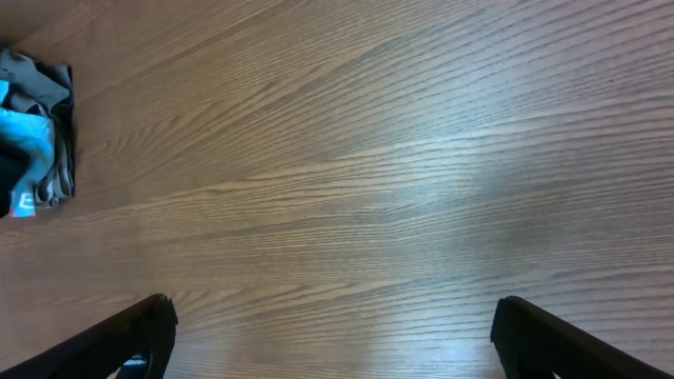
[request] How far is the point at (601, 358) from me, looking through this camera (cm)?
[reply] 6.0 centimeters.
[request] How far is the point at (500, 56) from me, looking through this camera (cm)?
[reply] 35.2 centimeters.
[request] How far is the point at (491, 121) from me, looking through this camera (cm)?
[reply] 36.1 centimeters.
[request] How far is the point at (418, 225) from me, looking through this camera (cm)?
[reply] 40.3 centimeters.
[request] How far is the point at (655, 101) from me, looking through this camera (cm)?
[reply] 30.6 centimeters.
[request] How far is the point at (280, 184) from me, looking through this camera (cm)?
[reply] 47.4 centimeters.
